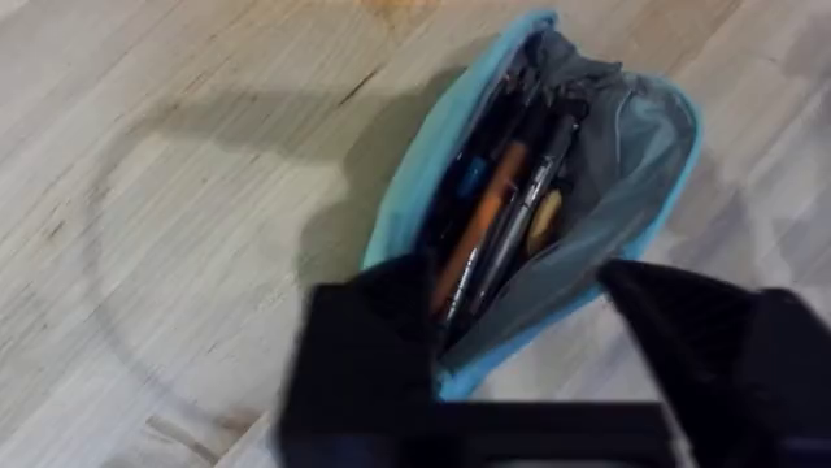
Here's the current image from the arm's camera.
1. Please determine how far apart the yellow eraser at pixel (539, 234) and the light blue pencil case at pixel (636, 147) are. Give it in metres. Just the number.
0.064
